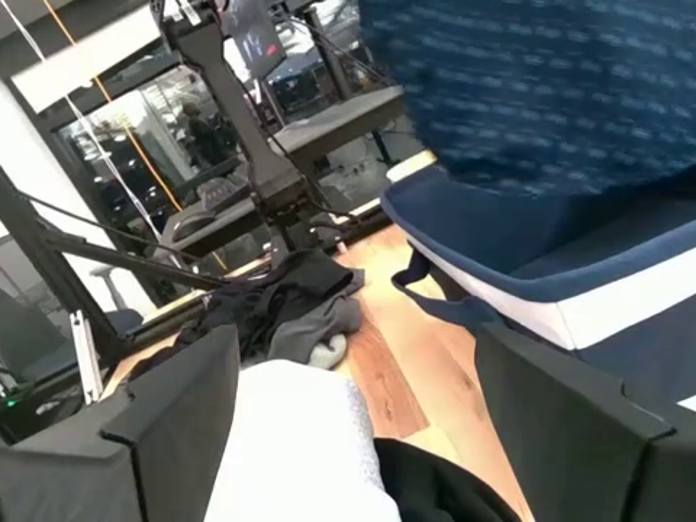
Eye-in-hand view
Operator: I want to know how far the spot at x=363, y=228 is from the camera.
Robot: 80.4 centimeters
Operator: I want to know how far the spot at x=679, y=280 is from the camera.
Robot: 19.2 centimeters
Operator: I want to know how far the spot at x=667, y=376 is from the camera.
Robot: 22.0 centimeters
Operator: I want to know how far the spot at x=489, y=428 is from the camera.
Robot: 31.7 centimeters
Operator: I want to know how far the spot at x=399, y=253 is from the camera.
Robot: 64.2 centimeters
